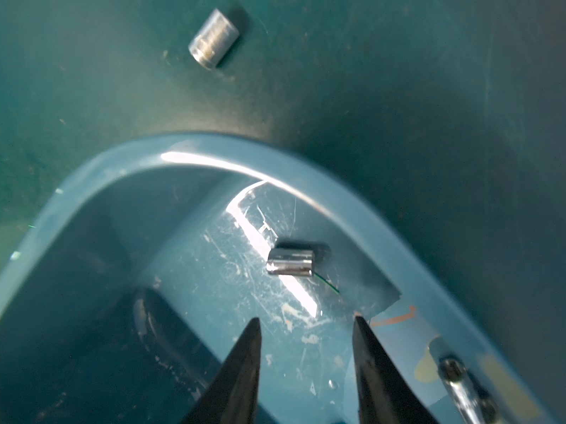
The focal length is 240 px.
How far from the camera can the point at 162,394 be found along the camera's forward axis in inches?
5.07

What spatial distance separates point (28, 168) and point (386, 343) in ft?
0.689

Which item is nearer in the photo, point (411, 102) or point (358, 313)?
point (411, 102)

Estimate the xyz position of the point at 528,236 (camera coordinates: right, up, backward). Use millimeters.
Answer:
(102, -10, -92)

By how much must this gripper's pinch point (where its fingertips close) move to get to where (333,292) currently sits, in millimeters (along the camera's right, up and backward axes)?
(13, 12, -21)

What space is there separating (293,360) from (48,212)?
0.394ft

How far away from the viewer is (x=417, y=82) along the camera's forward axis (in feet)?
0.287

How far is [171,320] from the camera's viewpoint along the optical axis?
137mm

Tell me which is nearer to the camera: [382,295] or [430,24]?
[430,24]

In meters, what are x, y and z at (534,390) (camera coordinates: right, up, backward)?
(0.120, -0.079, -0.106)

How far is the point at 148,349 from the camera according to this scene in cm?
13.2

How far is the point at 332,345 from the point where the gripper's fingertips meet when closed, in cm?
3.6

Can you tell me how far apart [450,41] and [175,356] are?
188mm

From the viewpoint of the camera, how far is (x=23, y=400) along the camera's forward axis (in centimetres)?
9.5

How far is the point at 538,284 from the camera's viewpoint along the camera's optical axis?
3.76 inches

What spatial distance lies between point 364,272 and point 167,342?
0.112 m

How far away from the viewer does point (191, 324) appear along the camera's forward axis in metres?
0.138

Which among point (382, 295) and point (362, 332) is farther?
point (382, 295)

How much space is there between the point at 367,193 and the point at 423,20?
2.49 inches

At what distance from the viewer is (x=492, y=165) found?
0.291ft

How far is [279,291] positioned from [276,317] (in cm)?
1.4

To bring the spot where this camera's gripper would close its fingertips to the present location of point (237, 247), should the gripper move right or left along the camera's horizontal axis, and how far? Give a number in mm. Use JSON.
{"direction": "left", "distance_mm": 34}

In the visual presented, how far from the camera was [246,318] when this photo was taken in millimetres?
131

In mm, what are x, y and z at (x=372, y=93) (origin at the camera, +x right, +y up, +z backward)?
(36, 45, -92)

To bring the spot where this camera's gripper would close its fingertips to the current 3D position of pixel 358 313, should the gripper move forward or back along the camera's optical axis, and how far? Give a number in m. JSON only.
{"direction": "forward", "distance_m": 0.021}
